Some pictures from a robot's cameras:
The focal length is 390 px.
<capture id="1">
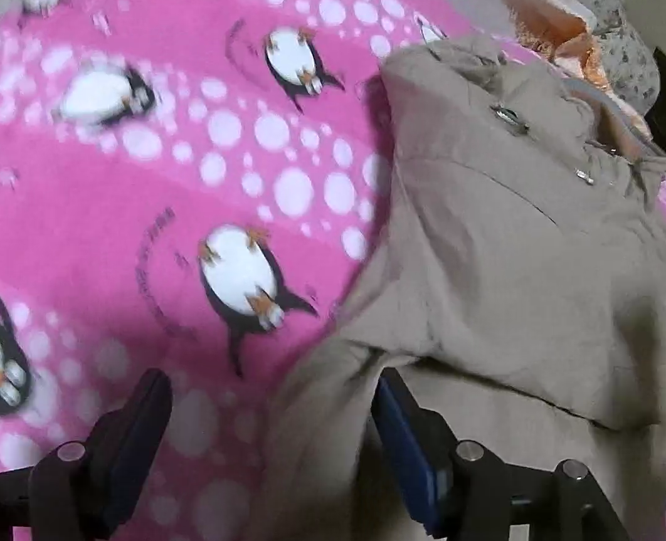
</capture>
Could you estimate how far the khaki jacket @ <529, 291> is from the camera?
The depth is 15.9 centimetres.
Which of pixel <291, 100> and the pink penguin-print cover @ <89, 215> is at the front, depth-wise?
The pink penguin-print cover @ <89, 215> is in front.
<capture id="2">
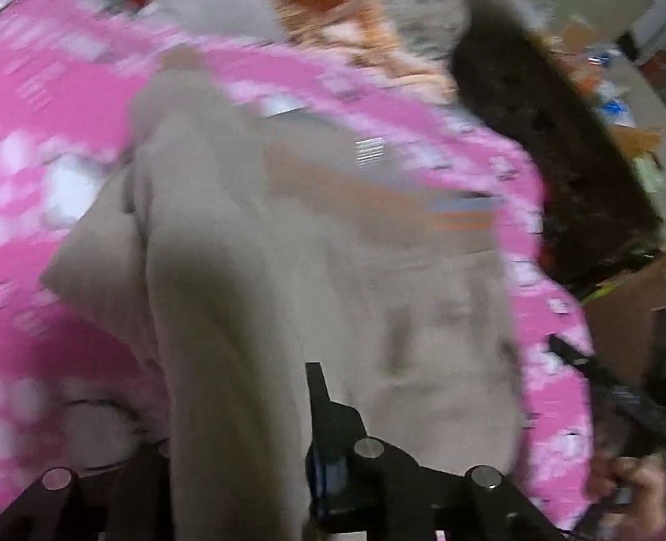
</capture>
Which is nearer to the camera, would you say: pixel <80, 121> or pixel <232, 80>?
It's pixel <80, 121>.
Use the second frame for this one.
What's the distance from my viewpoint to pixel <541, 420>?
Somewhere near 45.3 centimetres.
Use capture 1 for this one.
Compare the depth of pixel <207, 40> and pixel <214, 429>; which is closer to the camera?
Pixel <214, 429> is closest.
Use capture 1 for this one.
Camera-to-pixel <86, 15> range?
Maybe 16.5 centimetres.
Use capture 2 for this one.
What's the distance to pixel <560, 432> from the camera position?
I'd estimate 45.7 centimetres.
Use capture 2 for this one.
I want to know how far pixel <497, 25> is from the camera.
Looks like 95.7 centimetres.
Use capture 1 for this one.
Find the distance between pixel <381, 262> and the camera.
Roughly 16.1 centimetres from the viewpoint.
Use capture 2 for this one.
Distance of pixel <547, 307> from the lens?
Its depth is about 56.1 centimetres.
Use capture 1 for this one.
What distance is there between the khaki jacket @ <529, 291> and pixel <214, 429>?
Around 14.3 centimetres.
